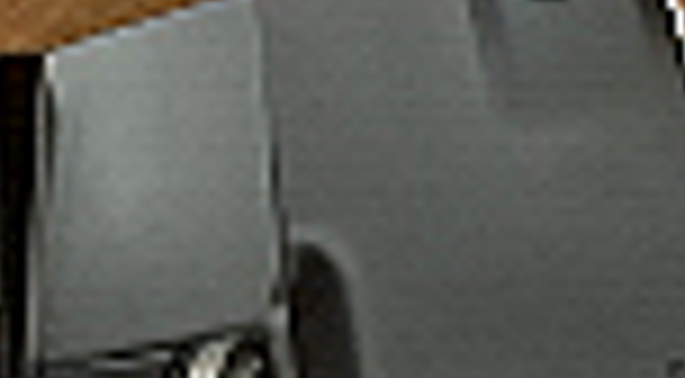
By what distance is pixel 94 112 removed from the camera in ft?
1.801

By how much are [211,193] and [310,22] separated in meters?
0.120

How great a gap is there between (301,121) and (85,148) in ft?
0.552

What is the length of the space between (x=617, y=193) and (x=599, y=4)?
101 millimetres

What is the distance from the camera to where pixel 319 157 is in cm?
45.5

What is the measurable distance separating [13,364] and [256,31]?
255 mm

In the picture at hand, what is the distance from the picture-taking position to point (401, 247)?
0.431 m

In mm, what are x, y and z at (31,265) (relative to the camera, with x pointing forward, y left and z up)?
(528, 202, -50)

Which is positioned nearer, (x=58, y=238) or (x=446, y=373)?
(x=446, y=373)

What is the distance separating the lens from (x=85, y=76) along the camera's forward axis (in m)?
0.557

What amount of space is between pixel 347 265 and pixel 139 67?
0.214 metres

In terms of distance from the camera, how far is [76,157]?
0.544m

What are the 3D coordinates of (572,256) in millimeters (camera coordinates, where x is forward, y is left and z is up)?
(411, -117, -35)

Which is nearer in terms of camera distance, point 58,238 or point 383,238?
point 383,238

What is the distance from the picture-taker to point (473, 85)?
44.2cm

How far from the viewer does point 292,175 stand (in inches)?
17.95

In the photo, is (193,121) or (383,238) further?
(193,121)

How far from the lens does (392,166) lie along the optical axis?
0.444 m

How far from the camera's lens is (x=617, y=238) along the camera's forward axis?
1.332 ft

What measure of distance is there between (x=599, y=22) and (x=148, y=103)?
28.3 cm

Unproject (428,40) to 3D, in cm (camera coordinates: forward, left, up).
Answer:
(45.5, -4.7, 8.2)
